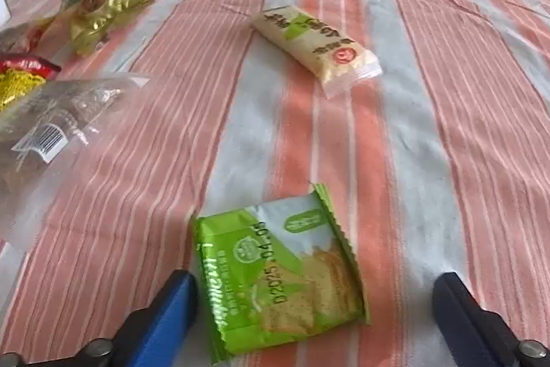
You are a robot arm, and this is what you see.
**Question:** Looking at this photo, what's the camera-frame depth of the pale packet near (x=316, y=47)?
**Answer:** 0.184 meters.

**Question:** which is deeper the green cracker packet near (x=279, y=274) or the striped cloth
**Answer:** The striped cloth.

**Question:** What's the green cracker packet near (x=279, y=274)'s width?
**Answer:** 0.049 meters.

